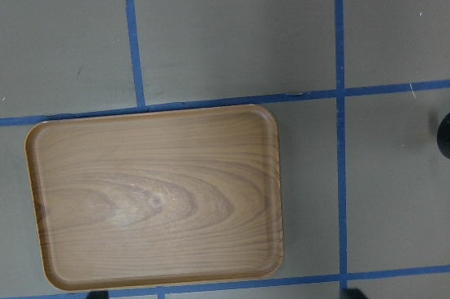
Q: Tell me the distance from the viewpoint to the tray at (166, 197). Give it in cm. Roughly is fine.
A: 48
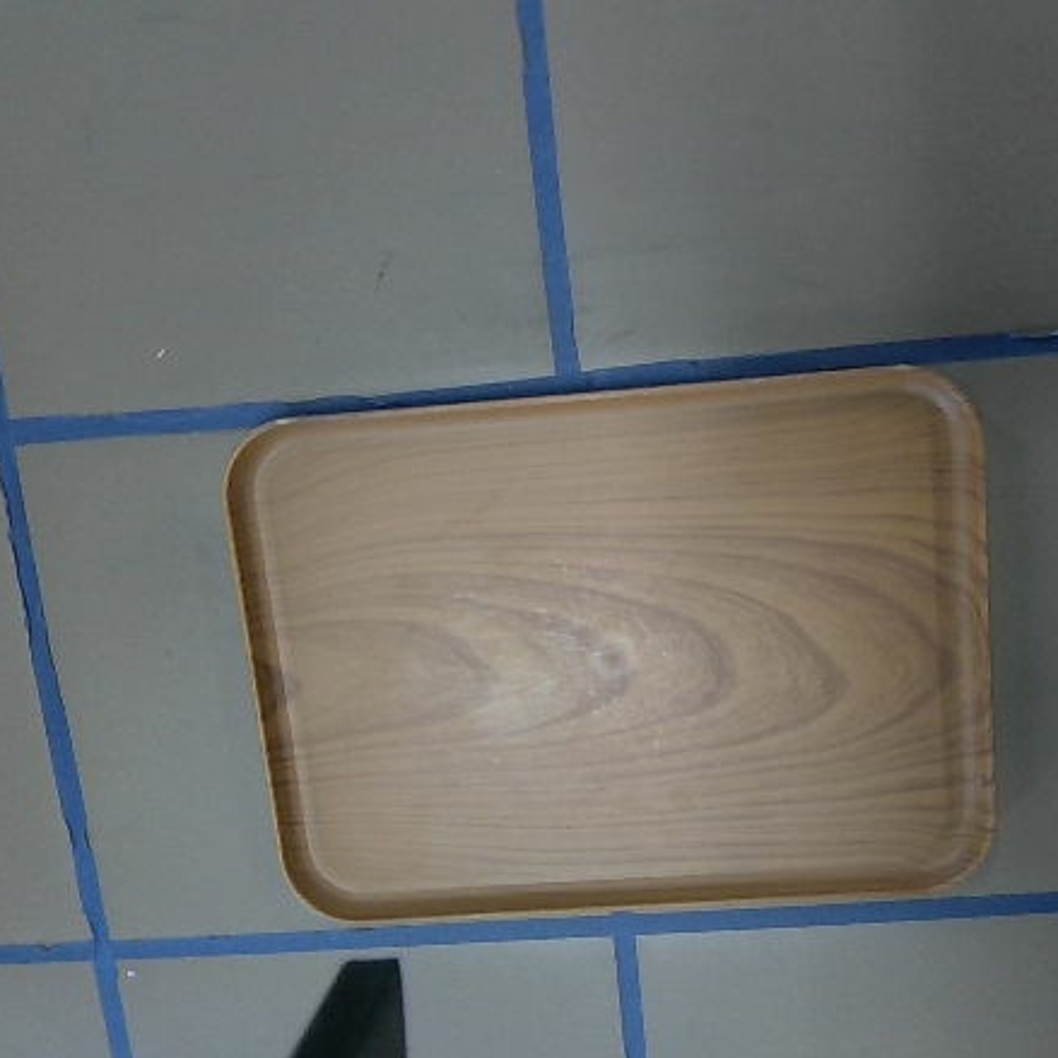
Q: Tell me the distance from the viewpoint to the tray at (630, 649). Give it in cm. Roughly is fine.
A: 47
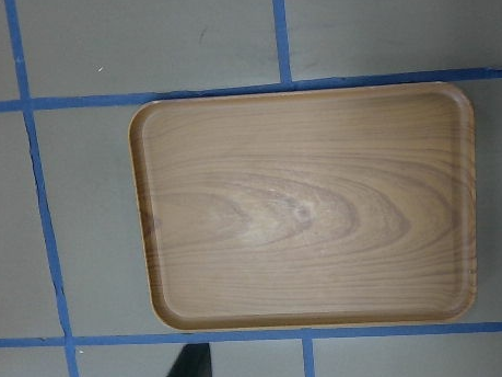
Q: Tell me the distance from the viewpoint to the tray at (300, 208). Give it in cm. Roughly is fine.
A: 47
